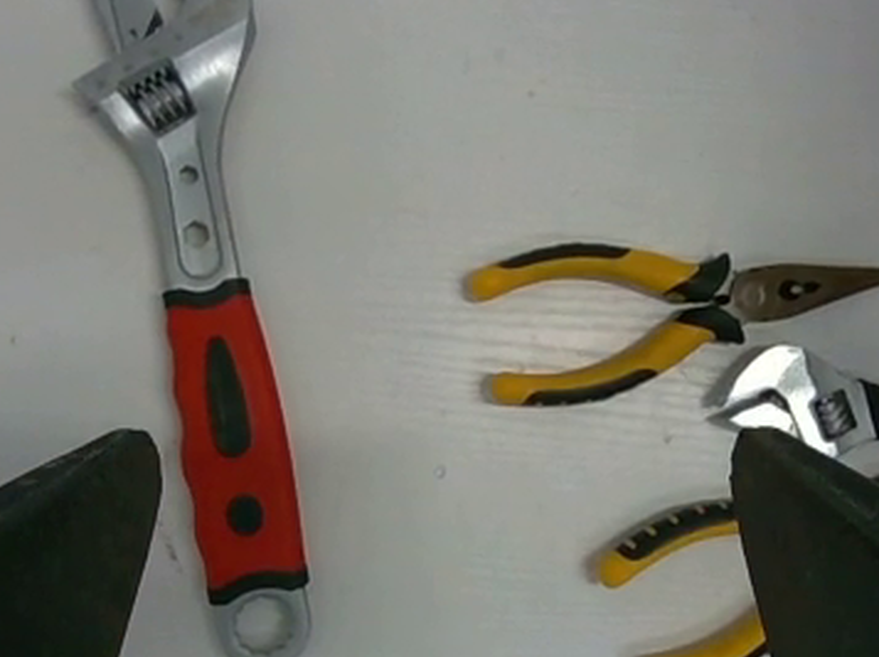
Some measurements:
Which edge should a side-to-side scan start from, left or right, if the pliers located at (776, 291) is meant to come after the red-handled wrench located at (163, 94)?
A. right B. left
B
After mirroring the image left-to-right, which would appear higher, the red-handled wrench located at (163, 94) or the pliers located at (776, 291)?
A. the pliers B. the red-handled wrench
B
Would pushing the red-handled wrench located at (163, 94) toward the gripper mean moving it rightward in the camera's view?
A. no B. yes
B
